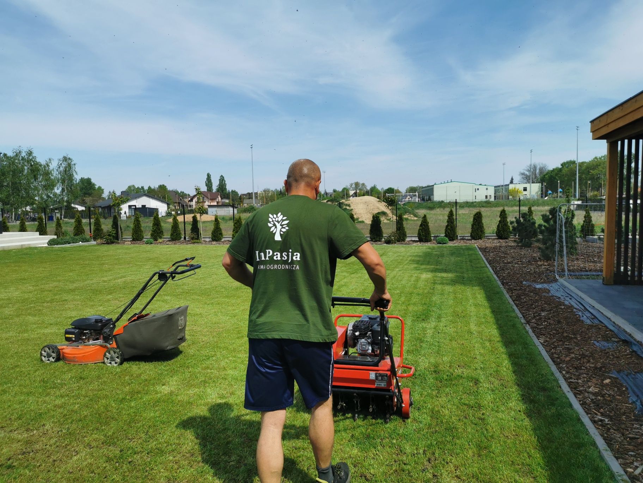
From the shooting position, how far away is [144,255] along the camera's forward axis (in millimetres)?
16859

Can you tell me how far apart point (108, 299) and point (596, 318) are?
27.7 ft

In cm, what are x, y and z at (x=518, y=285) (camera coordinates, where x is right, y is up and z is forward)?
(420, -94, 925)

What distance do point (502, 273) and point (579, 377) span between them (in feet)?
22.4

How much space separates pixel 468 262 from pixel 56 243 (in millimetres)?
18796

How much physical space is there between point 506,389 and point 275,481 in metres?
2.65

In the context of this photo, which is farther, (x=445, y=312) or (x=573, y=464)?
(x=445, y=312)

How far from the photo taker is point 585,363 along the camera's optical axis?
478 cm

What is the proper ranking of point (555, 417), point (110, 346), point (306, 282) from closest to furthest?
point (306, 282) < point (555, 417) < point (110, 346)

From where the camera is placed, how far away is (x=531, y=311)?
23.3 feet

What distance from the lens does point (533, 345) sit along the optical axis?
5352 millimetres

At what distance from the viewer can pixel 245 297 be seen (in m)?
8.41

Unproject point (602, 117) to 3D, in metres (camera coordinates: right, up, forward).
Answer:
(5.22, 2.29, 8.07)

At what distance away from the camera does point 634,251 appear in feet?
26.7

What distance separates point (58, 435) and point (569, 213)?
42.8 feet

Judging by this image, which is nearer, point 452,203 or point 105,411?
point 105,411

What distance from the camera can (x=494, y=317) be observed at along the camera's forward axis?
6660mm

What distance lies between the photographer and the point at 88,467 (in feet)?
9.57

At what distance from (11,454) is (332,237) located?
2.82 meters

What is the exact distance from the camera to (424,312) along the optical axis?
22.9 feet

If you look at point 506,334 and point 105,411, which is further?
point 506,334

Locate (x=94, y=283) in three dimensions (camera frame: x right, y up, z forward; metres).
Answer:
(-5.33, -0.98, 10.21)

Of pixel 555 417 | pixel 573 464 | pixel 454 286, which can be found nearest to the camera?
pixel 573 464
